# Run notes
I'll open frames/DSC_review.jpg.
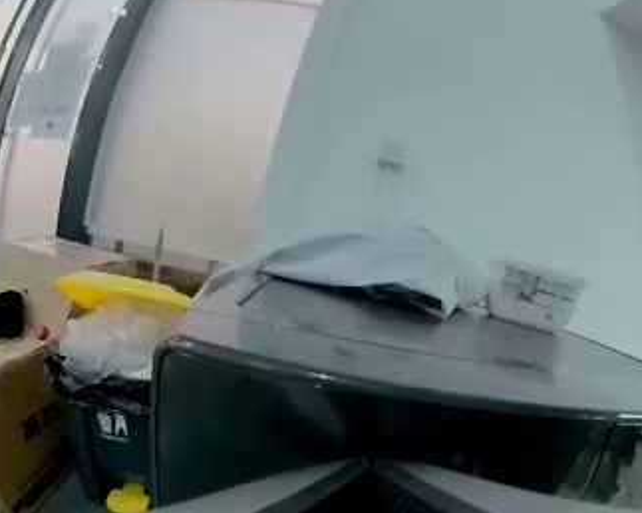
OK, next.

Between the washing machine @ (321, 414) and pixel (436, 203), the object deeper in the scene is pixel (436, 203).
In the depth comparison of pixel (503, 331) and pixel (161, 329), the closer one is pixel (503, 331).
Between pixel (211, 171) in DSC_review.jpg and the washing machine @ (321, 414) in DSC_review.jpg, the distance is 133 cm.
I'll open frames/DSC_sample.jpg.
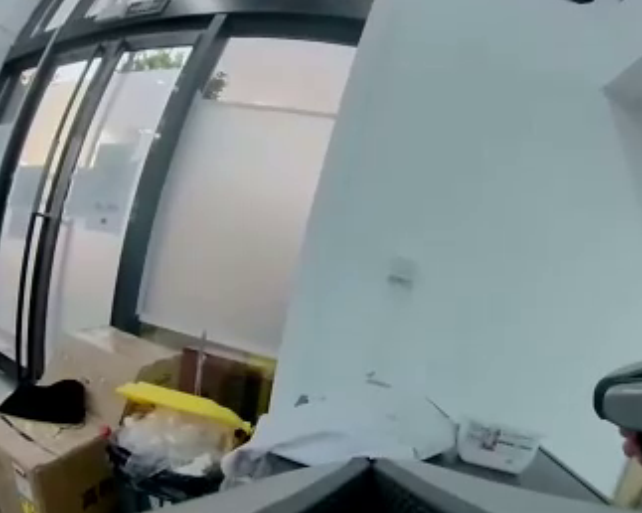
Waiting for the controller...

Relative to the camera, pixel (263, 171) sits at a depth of 152 cm.
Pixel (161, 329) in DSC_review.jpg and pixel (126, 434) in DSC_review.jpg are 30 cm apart.
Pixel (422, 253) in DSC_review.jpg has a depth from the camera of 29 cm.
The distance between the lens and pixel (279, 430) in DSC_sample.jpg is 41 cm.
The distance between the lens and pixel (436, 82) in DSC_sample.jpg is 115 cm.
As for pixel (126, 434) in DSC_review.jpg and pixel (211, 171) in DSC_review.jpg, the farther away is pixel (211, 171) in DSC_review.jpg.
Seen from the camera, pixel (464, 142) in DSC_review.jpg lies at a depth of 96 cm.
